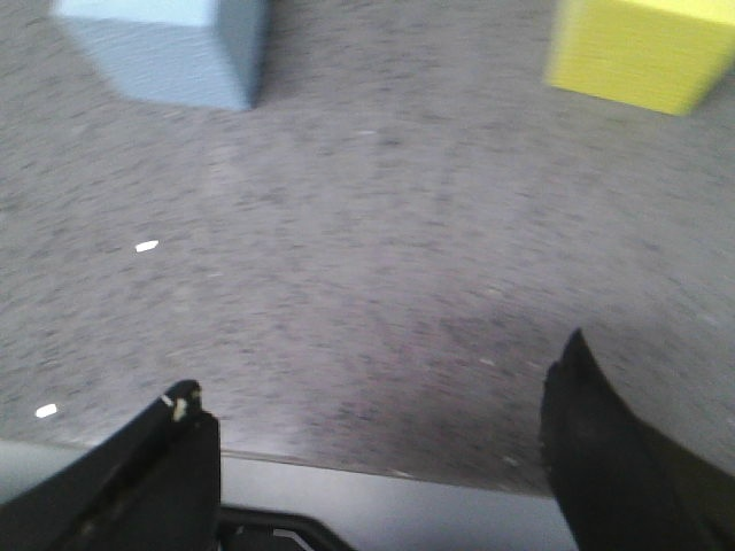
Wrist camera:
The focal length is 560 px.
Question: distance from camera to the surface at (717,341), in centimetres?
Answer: 23.4 cm

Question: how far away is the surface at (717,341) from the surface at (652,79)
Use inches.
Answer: 4.5 in

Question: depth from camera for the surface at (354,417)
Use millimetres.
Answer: 229 mm

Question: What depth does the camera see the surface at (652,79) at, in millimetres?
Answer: 245 mm

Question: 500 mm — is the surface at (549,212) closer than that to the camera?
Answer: Yes

